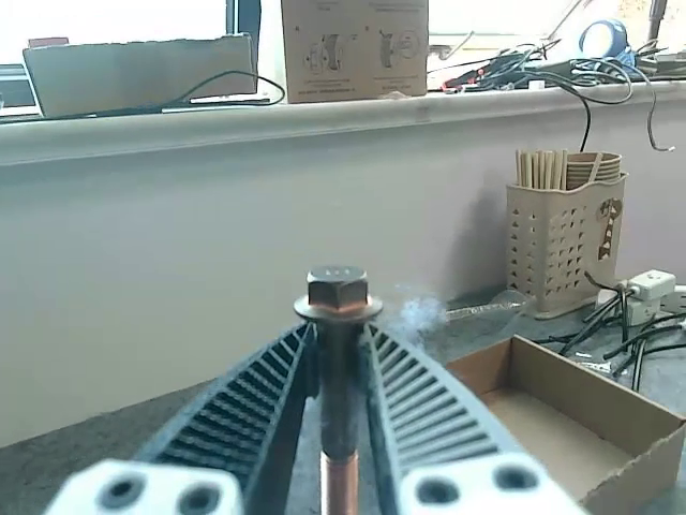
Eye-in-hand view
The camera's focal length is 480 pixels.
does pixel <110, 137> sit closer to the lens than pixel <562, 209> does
Yes.
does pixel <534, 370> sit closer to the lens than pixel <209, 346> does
Yes.
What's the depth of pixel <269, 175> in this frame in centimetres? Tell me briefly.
Looking through the camera, pixel <269, 175> is about 49.1 centimeters away.
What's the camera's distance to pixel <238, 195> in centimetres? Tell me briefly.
The distance from the camera to pixel <238, 195> is 48.1 centimeters.
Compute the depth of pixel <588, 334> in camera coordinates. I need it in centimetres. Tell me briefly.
The distance between the lens and pixel <588, 334> is 53.5 centimeters.
